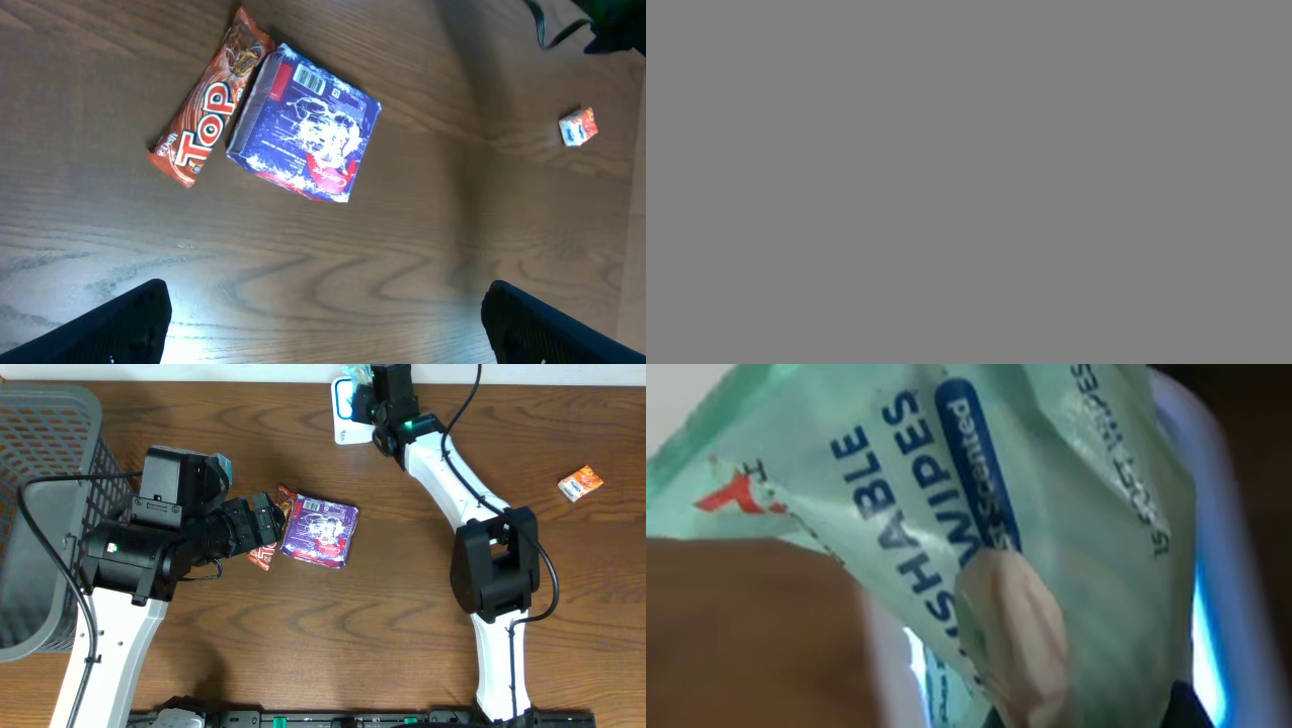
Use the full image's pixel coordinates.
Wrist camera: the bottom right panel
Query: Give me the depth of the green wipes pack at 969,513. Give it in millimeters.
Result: 82 mm
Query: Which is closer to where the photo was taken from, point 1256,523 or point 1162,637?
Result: point 1162,637
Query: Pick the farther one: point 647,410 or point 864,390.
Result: point 647,410
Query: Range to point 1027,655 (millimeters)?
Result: 80 mm
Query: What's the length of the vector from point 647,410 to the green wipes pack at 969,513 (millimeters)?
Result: 256 mm
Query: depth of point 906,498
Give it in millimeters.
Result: 84 mm
